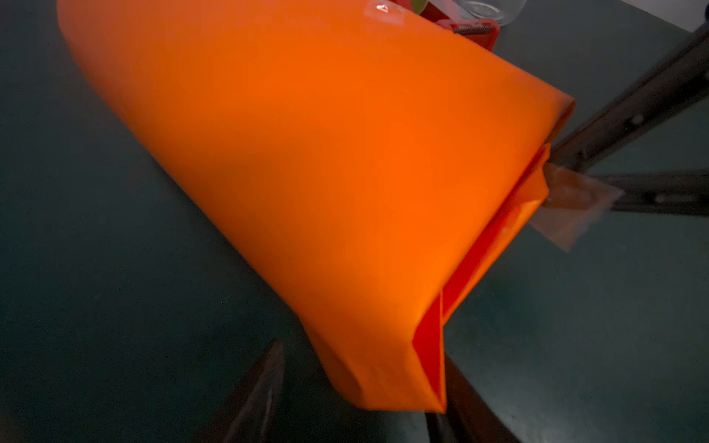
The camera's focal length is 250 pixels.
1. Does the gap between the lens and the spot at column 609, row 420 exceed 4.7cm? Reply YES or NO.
YES.
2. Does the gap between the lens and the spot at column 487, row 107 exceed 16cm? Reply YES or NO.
NO.
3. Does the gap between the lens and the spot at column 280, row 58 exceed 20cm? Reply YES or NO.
NO.
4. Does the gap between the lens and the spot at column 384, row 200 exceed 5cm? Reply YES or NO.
YES.
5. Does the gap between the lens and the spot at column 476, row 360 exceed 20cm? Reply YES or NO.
NO.
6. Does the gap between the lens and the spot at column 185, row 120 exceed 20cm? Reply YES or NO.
NO.
